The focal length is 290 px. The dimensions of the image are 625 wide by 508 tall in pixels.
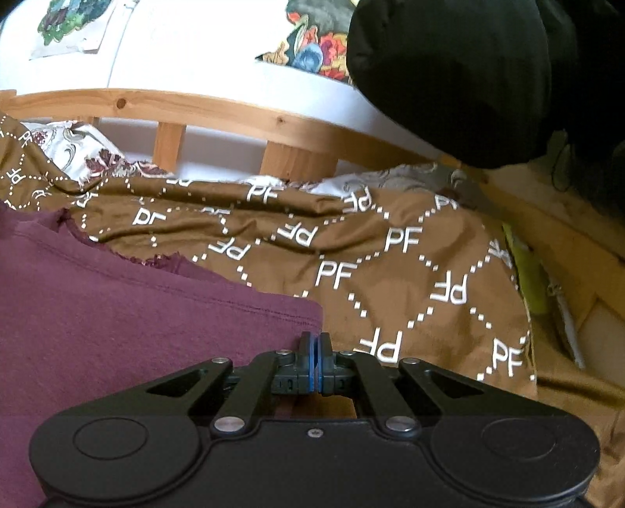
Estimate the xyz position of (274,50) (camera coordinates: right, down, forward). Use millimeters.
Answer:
(-74, -391, 409)

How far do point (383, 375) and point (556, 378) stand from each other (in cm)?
18.7

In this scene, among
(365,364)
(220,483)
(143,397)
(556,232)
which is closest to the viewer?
(220,483)

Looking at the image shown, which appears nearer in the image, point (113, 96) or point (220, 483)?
point (220, 483)

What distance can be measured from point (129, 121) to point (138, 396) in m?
0.514

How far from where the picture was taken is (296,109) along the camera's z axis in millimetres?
462

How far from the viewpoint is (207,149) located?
0.433m

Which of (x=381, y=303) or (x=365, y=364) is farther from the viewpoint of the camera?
(x=381, y=303)

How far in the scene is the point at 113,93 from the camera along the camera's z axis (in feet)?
1.125

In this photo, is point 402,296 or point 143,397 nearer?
point 143,397

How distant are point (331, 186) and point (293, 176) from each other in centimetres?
10.3

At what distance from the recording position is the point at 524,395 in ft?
0.464

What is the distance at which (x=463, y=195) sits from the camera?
0.328 m

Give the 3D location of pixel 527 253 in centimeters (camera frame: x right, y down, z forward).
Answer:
(24.5, -2.0, 27.4)

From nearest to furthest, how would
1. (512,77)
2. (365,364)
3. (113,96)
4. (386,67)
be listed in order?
(365,364)
(512,77)
(386,67)
(113,96)

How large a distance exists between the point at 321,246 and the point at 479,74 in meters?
0.212

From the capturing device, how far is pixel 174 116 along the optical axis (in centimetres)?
38.6

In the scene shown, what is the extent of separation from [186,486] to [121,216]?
0.291 metres

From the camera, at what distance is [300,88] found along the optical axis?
17.62 inches

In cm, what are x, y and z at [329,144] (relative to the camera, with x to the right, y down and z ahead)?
(2.2, -20.2, 44.0)

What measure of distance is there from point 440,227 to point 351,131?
0.269 metres

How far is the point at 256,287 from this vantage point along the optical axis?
0.240 metres

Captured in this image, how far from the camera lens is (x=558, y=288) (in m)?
0.261
